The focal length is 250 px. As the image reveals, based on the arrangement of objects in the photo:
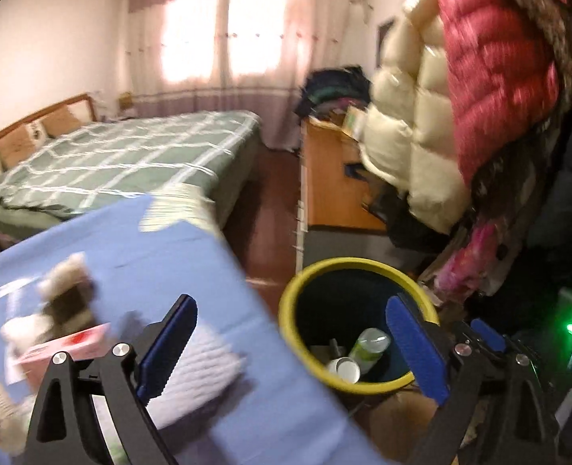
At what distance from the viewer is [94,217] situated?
0.349 metres

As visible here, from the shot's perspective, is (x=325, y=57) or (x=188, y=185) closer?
(x=188, y=185)

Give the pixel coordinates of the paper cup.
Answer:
[344,370]

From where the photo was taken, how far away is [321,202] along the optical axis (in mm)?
836

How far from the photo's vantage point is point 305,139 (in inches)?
57.65

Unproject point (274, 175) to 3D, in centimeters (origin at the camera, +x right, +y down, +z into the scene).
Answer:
(-12.0, -59.6, 254.2)

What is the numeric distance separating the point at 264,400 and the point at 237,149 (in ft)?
4.647

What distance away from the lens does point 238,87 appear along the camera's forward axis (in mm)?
2604

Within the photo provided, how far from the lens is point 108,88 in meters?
2.266

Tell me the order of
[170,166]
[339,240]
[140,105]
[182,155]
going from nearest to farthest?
[339,240] < [170,166] < [182,155] < [140,105]

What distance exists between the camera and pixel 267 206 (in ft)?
6.816

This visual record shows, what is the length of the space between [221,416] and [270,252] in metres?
1.465

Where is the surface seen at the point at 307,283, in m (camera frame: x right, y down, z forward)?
(0.034, 0.081, 0.384)

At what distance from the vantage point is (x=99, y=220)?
1.147 feet

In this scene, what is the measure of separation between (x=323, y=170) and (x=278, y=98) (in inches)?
80.98

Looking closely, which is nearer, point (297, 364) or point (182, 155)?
point (297, 364)

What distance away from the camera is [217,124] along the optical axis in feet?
5.592

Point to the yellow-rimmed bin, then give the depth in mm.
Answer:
(291,289), 356 mm

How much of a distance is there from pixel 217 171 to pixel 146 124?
1.427m
